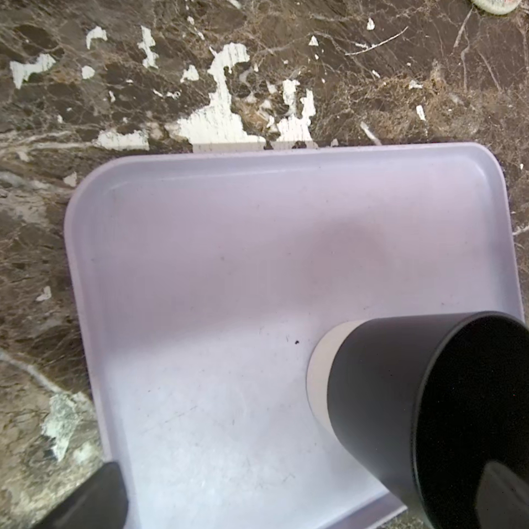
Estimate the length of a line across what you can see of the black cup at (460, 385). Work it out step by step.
Real size ≈ 8.7 cm
Edge pixels: (375, 476), (520, 322)
Size in the image = √((520 - 375)² + (476 - 322)²) = 212 px
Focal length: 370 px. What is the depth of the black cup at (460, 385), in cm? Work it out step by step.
Distance = focal length × real size / size in the image = 370 × 8.7 / 212 = 15.2 cm
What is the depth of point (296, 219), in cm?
22.8
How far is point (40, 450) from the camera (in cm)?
17.0
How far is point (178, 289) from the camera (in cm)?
19.6
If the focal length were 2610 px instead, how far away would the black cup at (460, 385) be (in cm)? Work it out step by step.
Distance = focal length × real size / size in the image = 2610 × 8.7 / 212 = 107.1 cm
